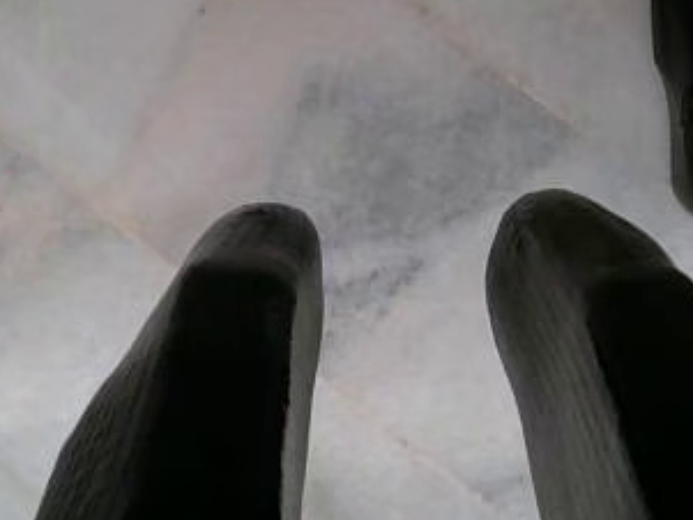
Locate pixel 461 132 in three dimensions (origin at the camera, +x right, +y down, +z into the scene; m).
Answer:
(0.079, -0.089, 0.645)

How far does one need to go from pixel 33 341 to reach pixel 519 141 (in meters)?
0.411

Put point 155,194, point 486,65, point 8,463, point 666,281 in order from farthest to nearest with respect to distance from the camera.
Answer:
point 8,463 > point 155,194 > point 486,65 > point 666,281

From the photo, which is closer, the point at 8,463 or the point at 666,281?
the point at 666,281

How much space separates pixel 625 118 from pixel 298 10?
0.772 ft

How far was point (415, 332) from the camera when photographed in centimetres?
68.8

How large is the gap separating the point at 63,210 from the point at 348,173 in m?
0.225

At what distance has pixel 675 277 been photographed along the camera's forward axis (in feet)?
0.252

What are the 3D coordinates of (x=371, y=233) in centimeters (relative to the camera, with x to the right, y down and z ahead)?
(1.8, -2.0, 67.5)

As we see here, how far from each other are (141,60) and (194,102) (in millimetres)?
50

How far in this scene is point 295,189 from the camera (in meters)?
0.676

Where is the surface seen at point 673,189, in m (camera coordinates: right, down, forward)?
(0.219, -0.048, 0.627)

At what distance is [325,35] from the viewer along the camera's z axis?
2.111 feet

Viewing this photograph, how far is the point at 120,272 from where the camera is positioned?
720mm

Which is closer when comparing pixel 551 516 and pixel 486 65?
pixel 551 516

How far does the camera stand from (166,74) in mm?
671

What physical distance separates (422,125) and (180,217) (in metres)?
0.194

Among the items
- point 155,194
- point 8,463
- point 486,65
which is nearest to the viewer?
point 486,65

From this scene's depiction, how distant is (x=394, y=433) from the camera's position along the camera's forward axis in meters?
0.711

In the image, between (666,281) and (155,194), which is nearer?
(666,281)

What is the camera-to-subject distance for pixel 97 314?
732 mm

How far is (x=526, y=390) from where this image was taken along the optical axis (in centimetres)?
9.0

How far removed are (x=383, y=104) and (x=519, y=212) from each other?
1.834 ft
